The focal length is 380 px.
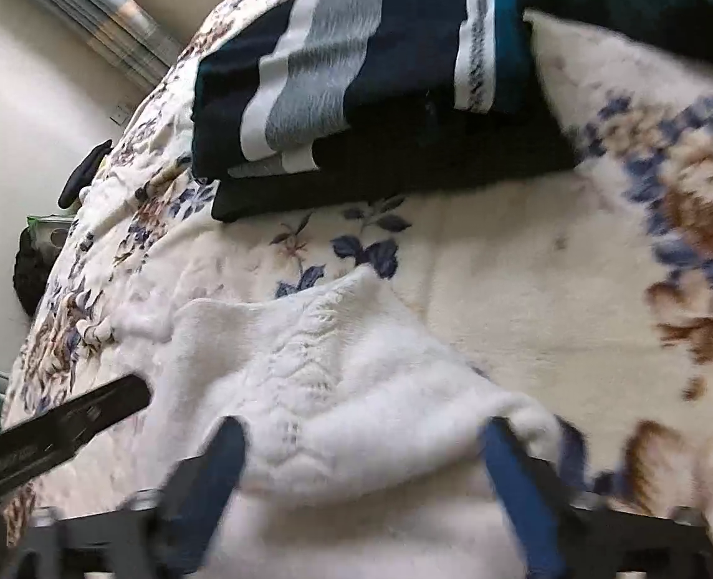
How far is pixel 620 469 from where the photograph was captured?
135 millimetres

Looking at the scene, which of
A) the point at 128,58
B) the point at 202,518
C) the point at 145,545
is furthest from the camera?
the point at 128,58

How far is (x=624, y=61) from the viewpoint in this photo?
0.223m

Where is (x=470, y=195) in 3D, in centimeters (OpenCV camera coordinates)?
(7.6, -6.4, 24.4)

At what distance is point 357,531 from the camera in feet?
0.533

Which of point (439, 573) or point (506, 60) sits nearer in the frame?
point (439, 573)

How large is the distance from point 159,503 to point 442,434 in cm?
11.6

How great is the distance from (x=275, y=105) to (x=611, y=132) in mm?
253

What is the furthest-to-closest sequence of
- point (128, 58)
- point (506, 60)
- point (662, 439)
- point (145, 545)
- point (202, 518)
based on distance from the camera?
point (128, 58)
point (506, 60)
point (662, 439)
point (202, 518)
point (145, 545)

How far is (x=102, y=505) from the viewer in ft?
0.906

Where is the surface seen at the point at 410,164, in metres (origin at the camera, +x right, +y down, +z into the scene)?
(0.037, -0.086, 0.253)

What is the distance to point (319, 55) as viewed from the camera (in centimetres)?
26.4

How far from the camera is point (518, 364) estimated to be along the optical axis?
183mm

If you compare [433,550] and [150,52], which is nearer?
[433,550]

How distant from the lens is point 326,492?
14.9cm

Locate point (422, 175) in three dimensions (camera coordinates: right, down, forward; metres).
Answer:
(0.045, -0.080, 0.256)

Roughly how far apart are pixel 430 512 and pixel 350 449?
0.054 meters

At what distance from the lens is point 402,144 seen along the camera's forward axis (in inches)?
9.60

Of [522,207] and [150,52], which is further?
[150,52]

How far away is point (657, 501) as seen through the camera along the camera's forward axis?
0.115 meters

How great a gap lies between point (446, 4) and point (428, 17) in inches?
0.81

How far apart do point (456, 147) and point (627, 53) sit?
0.683 ft

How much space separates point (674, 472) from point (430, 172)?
0.767 feet
